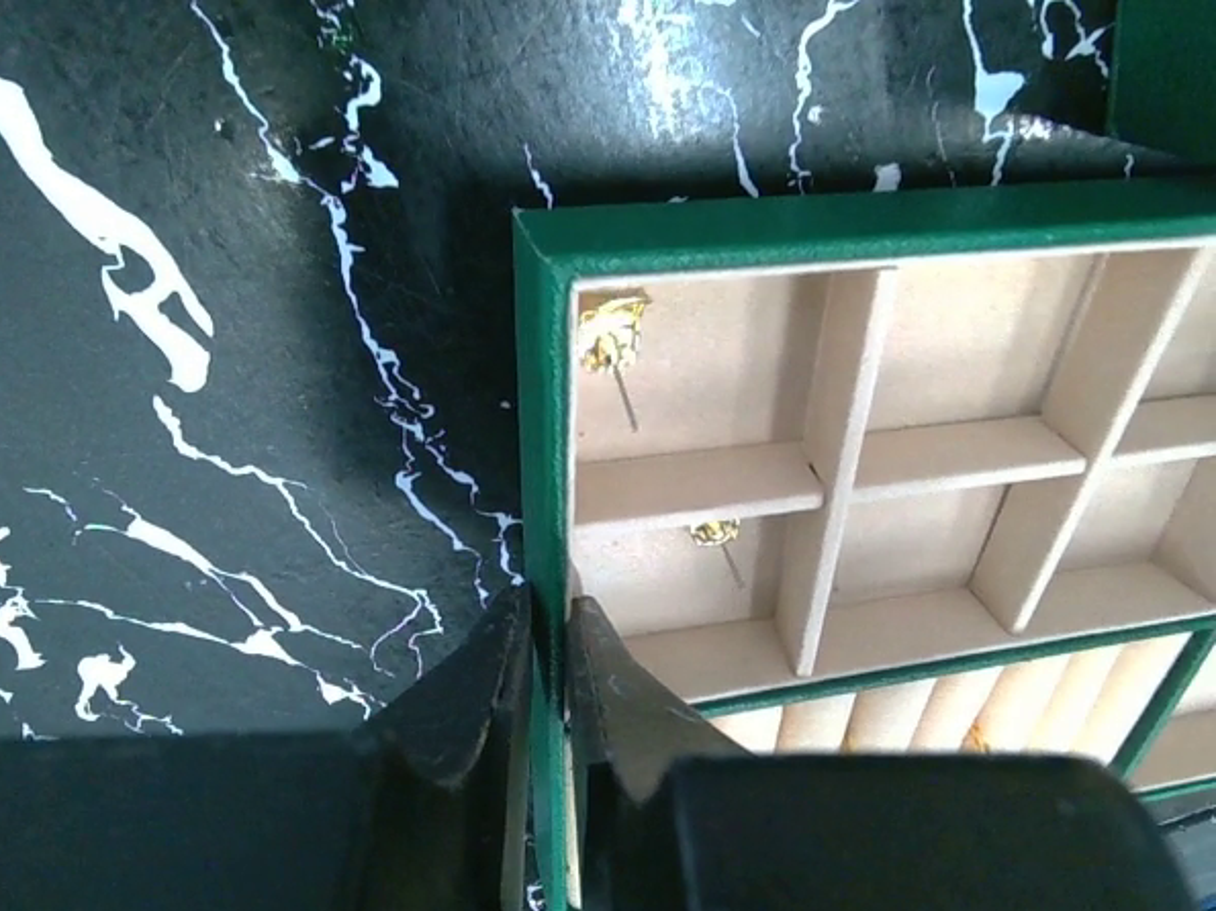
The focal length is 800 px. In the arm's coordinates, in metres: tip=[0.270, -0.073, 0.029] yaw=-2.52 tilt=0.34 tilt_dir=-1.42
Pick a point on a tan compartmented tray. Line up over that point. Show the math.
Tan compartmented tray: pixel (959, 450)
Going straight down, the gripper lands at: (540, 540)
Gap right in the image ≈ 0.073 m
Gap up in the image ≈ 0.028 m
Image right, in the arm's axes = (cos(yaw), sin(yaw)) = (cos(-2.52), sin(-2.52)) = (-0.813, -0.582)
Image up, in the arm's axes = (-sin(yaw), cos(yaw)) = (0.582, -0.813)
Move = gap right · image right + gap up · image up = 0.073 · (-0.813, -0.582) + 0.028 · (0.582, -0.813) = (-0.043, -0.065) m
Target = tip + move = (0.270, -0.073) + (-0.043, -0.065) = (0.227, -0.138) m
Length of the move = √((-0.043)² + (-0.065)²) = 0.078 m
Lined up before the move (within 0.02 m)? 0.078 ≥ 0.02, so no
